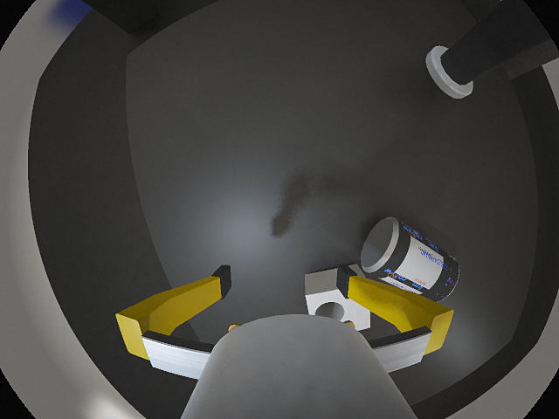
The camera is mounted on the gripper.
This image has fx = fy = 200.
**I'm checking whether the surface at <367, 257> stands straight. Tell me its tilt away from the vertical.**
0°

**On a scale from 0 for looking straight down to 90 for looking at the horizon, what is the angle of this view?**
9°

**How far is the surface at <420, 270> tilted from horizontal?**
0°

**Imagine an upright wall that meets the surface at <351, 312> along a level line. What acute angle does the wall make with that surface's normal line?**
0°

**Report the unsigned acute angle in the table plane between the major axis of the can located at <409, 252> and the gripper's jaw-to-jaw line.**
27°

